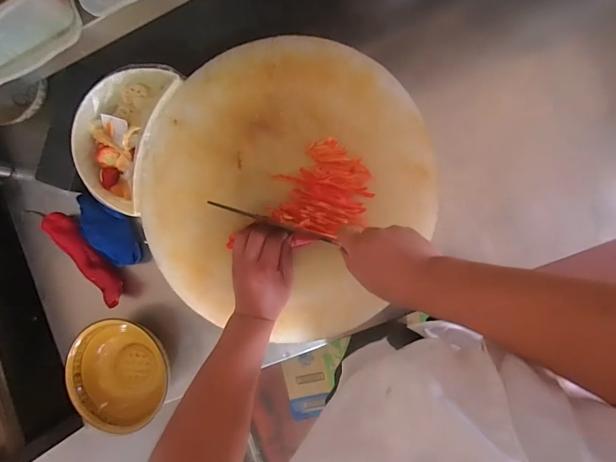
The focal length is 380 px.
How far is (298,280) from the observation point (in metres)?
0.590

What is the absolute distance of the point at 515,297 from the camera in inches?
12.89

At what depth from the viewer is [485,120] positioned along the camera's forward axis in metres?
0.613

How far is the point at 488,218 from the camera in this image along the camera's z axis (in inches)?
23.79

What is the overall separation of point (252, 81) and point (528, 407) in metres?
0.541

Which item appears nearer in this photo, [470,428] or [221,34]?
[470,428]

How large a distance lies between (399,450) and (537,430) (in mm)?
94

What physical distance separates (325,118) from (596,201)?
0.420 metres

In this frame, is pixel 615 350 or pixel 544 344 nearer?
pixel 615 350

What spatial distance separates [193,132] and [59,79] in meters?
0.322

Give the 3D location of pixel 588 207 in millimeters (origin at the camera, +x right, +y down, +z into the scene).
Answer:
(416, -36, 568)

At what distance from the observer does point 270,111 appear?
1.946ft

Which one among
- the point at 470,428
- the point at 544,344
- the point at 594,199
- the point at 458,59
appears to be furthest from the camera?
the point at 458,59

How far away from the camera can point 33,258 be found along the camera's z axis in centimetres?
72.5

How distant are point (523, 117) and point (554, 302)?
1.332 feet

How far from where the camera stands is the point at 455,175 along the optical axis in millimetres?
624

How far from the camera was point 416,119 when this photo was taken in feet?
1.838

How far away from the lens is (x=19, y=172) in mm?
749

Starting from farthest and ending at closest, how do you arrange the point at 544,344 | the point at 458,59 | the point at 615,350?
the point at 458,59 > the point at 544,344 > the point at 615,350

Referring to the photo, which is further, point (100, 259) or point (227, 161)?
point (100, 259)

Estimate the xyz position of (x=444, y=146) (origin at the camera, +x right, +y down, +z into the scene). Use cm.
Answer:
(22.4, -13.9, 62.7)

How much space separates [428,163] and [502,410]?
0.369 m

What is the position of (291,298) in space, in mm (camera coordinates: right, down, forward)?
(-25, 104, 587)
